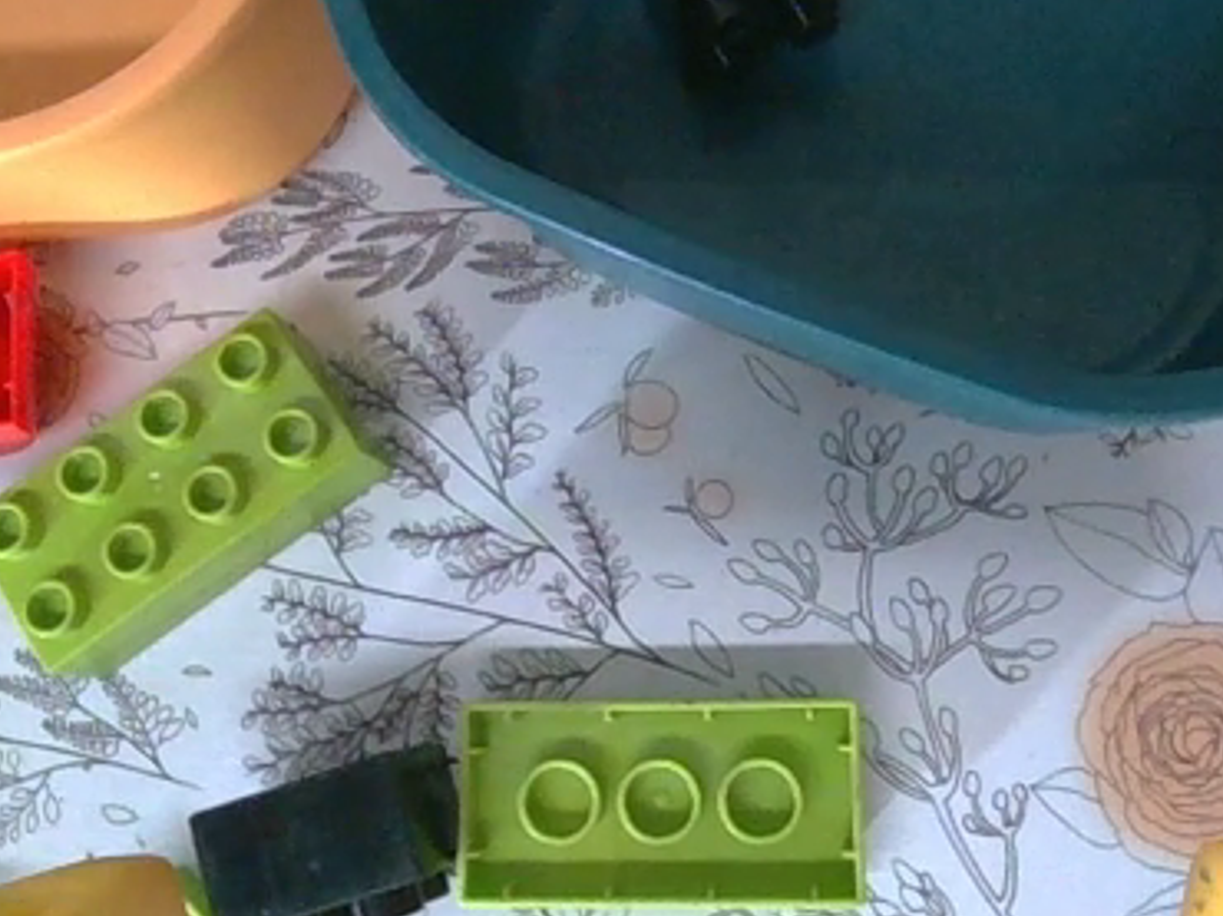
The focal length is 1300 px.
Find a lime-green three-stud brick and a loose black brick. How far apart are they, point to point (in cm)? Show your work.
Lime-green three-stud brick: pixel (662, 801), depth ≈ 20.8 cm
Loose black brick: pixel (315, 848), depth ≈ 18.8 cm
Offset in the image plane ≈ 5.1 cm
Depth offset = 20.8 − 18.8 = 2.0 cm
Total distance = √(offset in the image plane² + depth offset²) = √(5.1² + 2.0²) = 5.5 cm
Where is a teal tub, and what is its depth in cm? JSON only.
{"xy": [1191, 130], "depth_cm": 22.9}
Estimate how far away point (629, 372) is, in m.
0.232
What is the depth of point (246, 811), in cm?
19.0
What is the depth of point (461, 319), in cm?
23.7
